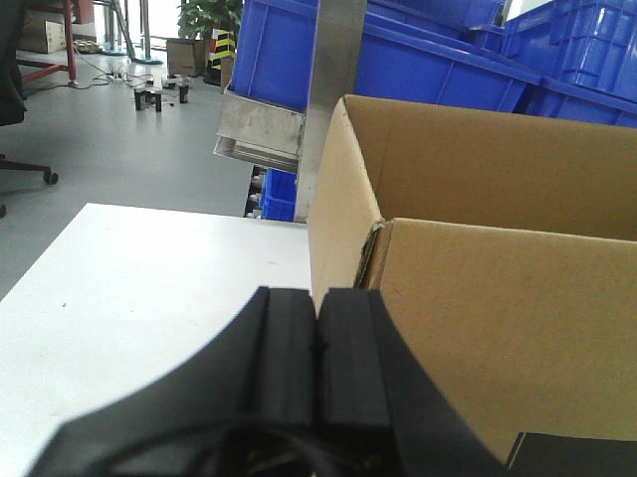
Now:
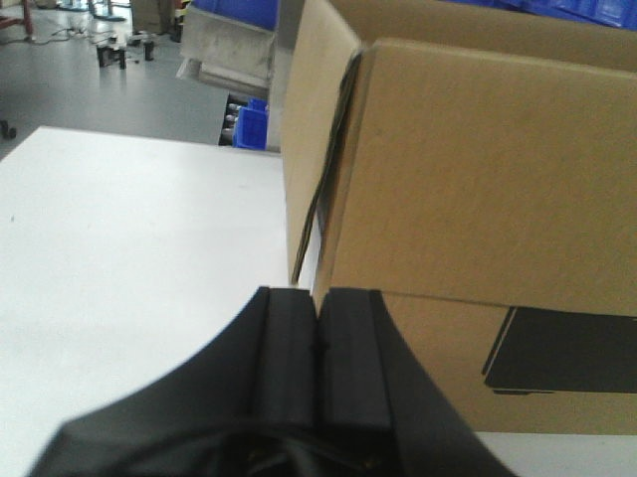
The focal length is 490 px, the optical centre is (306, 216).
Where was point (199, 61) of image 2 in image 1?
[234, 139]
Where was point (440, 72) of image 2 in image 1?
[448, 243]
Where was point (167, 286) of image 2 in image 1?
hidden
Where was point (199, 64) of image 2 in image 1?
[234, 141]
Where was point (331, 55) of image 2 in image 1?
[354, 205]
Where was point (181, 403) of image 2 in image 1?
on the gripper
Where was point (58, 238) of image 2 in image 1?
[103, 322]
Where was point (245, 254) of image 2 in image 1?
hidden
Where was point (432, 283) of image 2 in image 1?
hidden
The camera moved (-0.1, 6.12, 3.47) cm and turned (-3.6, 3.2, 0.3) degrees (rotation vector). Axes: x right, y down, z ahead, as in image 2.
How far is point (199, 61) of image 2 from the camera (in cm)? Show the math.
In image 1: (234, 139)
Lens distortion: small
With the camera's turn undone = (234, 139) rotated by (3.6, -3.2, -0.3) degrees = (204, 107)
Parallax in y = 107 - 61 = 46 px
Pixels from centre = 107 - 216 = -109 px
Depth = (focal length * move down - pixels from centre * move ahead) / parallax = (490 * 6.12 - (-109) * 3.47) / 46 = (2998.8 - (-378.23)) / 46 = 3377.03 / 46 = 73.4 cm
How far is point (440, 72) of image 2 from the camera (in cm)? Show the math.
In image 1: (448, 243)
Lens distortion: small
With the camera's turn undone = (448, 243) rotated by (3.6, -3.2, -0.3) degrees = (419, 211)
Parallax in y = 211 - 72 = 139 px
Pixels from centre = 211 - 216 = -5 px
Depth = (focal length * move down - pixels from centre * move ahead) / parallax = (490 * 6.12 - (-5) * 3.47) / 139 = (2998.8 - (-17.35)) / 139 = 3016.15 / 139 = 21.7 cm
